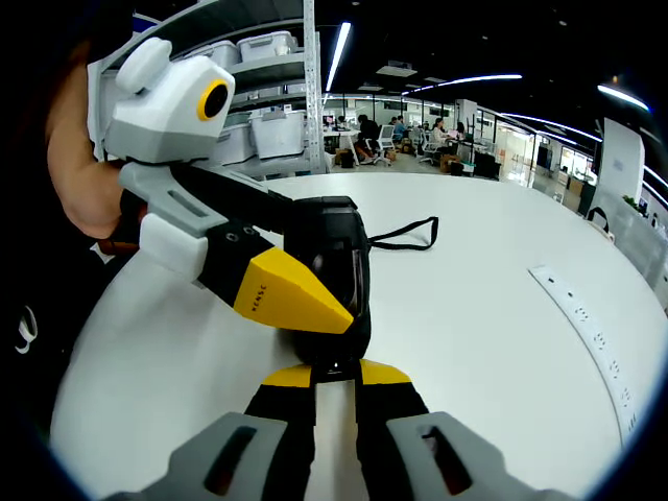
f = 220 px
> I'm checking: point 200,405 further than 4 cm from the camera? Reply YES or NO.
YES
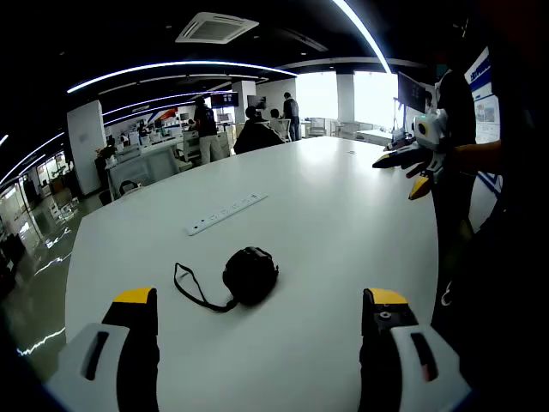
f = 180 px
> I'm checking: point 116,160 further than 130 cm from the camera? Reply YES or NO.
YES
